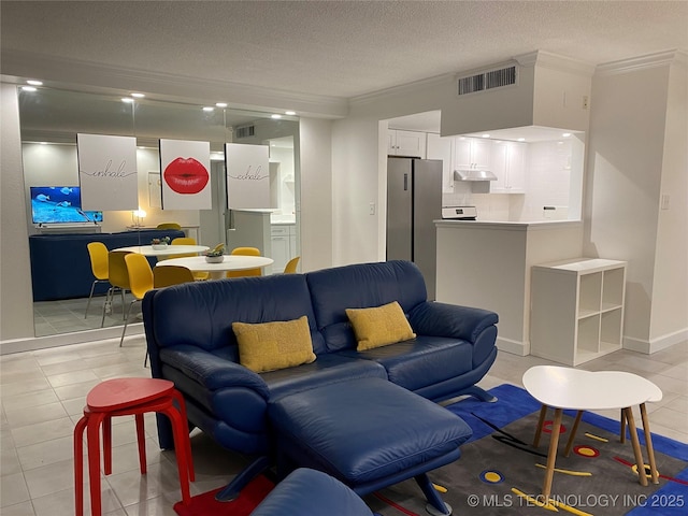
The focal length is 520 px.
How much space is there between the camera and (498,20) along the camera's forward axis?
3.45 metres

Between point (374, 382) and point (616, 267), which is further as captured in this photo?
point (616, 267)

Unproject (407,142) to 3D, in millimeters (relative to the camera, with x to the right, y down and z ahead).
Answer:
(794, -1435, 6457)

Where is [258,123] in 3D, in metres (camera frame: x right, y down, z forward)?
(-0.97, -1.53, 5.88)

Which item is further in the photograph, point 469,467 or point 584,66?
point 584,66

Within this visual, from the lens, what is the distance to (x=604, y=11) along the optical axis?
3.26m

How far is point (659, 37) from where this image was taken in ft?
12.5

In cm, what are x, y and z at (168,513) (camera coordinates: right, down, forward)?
(-78, 113, 231)

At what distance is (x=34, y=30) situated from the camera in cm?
364

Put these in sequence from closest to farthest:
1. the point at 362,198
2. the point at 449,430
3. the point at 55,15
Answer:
the point at 449,430 < the point at 55,15 < the point at 362,198

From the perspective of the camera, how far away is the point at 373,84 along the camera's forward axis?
212 inches

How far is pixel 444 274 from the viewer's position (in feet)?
17.0

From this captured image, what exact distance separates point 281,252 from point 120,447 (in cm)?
355

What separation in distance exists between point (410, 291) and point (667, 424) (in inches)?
70.2

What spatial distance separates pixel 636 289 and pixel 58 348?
17.5 ft

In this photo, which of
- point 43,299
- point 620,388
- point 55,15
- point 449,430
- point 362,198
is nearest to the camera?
point 449,430

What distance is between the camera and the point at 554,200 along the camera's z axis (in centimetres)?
709

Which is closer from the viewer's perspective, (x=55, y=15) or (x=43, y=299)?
(x=55, y=15)

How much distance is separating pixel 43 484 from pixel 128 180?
321 centimetres

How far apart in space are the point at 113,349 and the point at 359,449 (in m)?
3.62

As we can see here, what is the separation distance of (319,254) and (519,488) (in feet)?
14.6

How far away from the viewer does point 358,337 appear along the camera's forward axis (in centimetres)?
334

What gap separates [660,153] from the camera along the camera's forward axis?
438 cm
